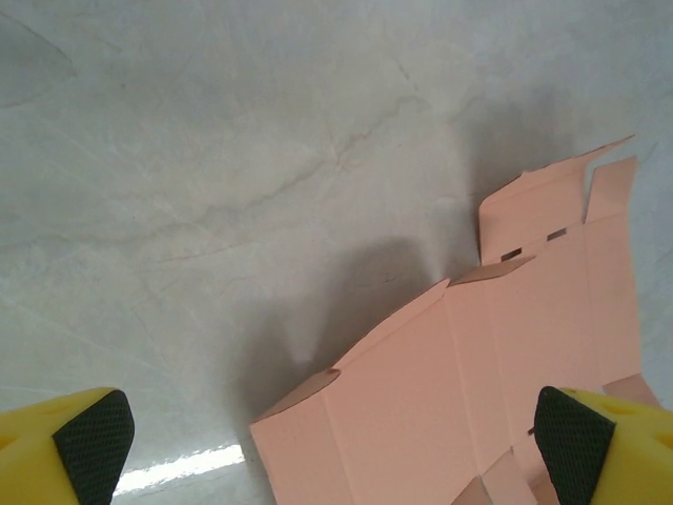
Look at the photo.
<question>How should I move, left or right, to get my gripper in line with the cardboard at (419, 418)?</question>
<answer>Right</answer>
<question>How far vertically does the cardboard at (419, 418) sit from the gripper's forward line, in the gripper's own frame?</question>
<answer>12.9 cm down</answer>
